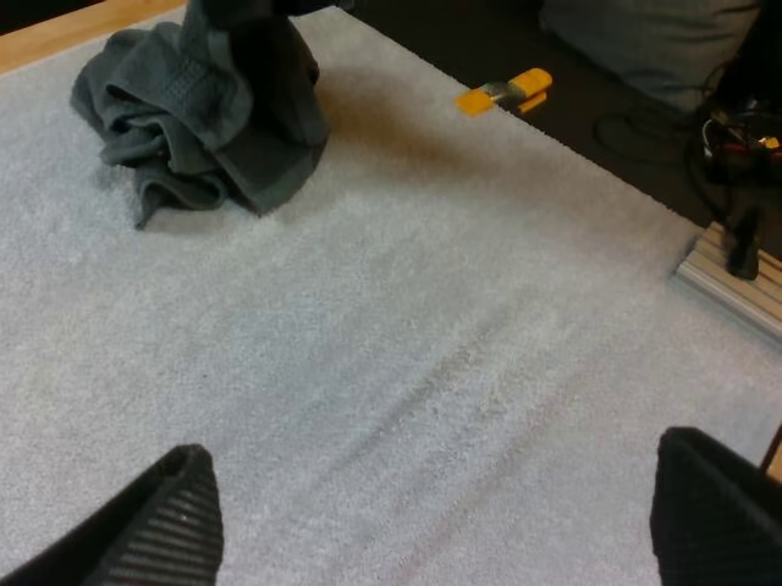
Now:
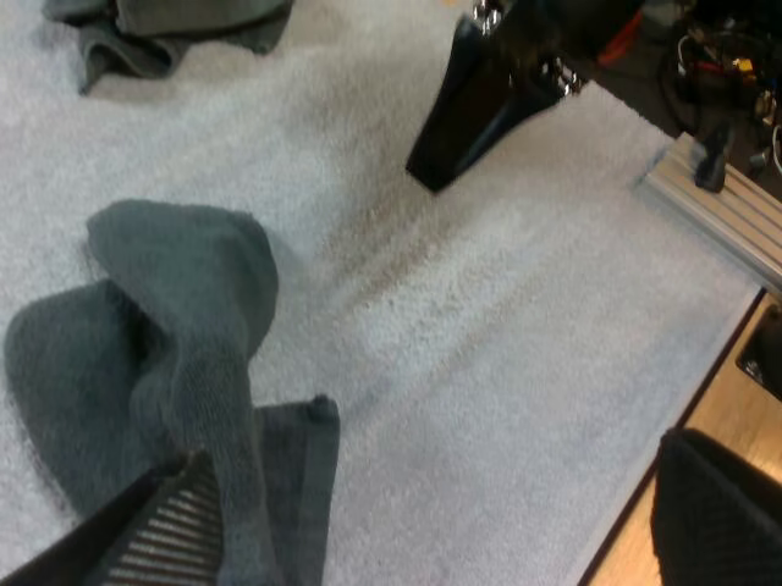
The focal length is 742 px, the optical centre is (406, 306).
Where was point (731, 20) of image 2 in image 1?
[753, 100]
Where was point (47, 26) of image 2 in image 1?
[104, 168]
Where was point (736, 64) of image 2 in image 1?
[762, 142]
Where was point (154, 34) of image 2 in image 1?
[202, 172]
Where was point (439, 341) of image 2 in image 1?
[485, 446]
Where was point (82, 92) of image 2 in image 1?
[138, 226]
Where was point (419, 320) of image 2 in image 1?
[464, 426]
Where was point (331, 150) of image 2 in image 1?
[370, 264]
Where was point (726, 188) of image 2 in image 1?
[761, 274]
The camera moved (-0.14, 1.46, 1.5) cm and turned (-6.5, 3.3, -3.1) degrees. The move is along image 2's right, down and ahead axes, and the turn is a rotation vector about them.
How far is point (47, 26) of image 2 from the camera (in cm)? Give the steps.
Match in image 1: (104, 168)
Lens distortion: small
Corrected for the turn = (104, 168) rotated by (6.5, -3.3, 3.1) degrees = (54, 55)
Parallax in y = 55 - 26 = 29 px
Pixels from centre = 55 - 306 = -251 px
Depth = (focal length * move down - pixels from centre * move ahead) / parallax = (742 * 1.46 - (-251) * 1.5) / 29 = (1083.32 - (-376.5)) / 29 = 1459.82 / 29 = 50.3 cm
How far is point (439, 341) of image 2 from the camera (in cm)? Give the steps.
Match in image 1: (485, 446)
Lens distortion: small
Corrected for the turn = (485, 446) rotated by (6.5, -3.3, 3.1) degrees = (436, 363)
Parallax in y = 363 - 341 = 22 px
Pixels from centre = 363 - 306 = 57 px
Depth = (focal length * move down - pixels from centre * move ahead) / parallax = (742 * 1.46 - 57 * 1.5) / 22 = (1083.32 - 85.5) / 22 = 997.82 / 22 = 45.4 cm
